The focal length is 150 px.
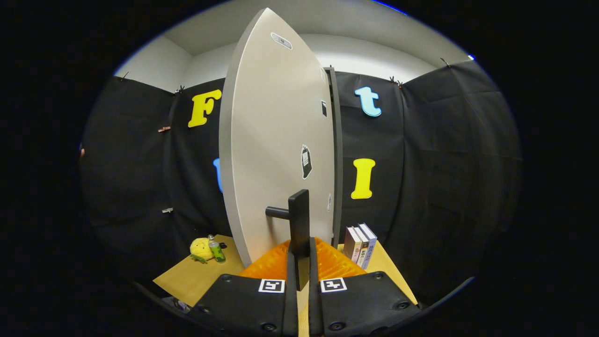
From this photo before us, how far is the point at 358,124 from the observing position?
2.953 feet

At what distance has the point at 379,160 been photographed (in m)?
0.931

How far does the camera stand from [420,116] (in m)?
0.741

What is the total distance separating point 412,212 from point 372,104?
91.7cm

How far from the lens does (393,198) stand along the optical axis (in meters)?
0.964

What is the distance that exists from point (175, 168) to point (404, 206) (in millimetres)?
1696

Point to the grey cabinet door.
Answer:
[276, 155]

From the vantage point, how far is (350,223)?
1.018m

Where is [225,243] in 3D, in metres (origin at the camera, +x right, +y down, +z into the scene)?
(-0.540, 0.548, 0.870)

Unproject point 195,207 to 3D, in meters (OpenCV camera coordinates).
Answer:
(-0.766, 0.271, 0.882)

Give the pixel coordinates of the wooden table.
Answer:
(187, 278)

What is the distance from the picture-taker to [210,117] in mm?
875

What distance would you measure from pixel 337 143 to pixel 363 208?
782 mm

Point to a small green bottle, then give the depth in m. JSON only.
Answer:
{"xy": [215, 250], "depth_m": 0.614}

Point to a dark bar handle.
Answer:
(300, 222)

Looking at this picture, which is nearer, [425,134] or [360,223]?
[425,134]

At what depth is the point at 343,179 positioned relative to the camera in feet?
3.167

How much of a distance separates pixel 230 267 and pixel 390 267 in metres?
0.853

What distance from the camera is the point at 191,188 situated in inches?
33.68
